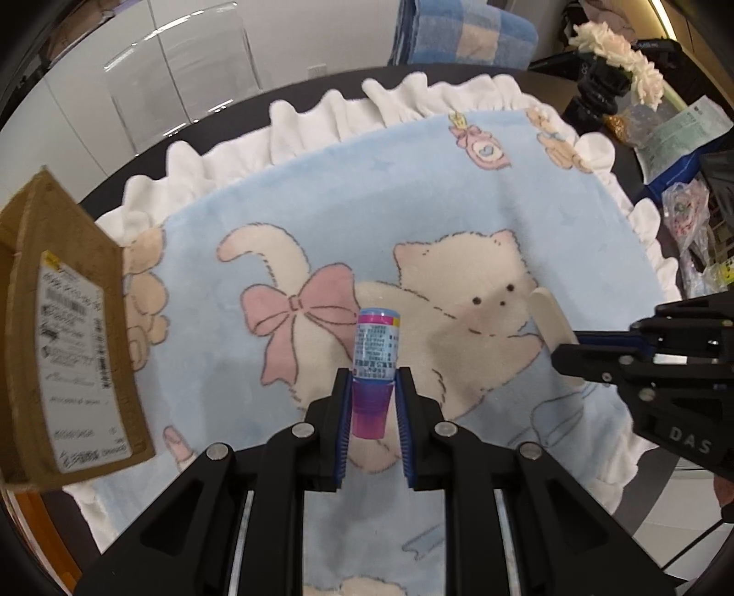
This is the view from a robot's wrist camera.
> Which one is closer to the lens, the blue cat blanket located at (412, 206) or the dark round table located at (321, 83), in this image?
blue cat blanket
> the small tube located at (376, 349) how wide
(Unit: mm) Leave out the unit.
18
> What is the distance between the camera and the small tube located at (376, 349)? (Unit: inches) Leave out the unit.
4.6
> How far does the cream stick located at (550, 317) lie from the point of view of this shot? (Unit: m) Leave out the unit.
0.133
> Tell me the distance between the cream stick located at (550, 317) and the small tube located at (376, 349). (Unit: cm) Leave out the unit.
9.7
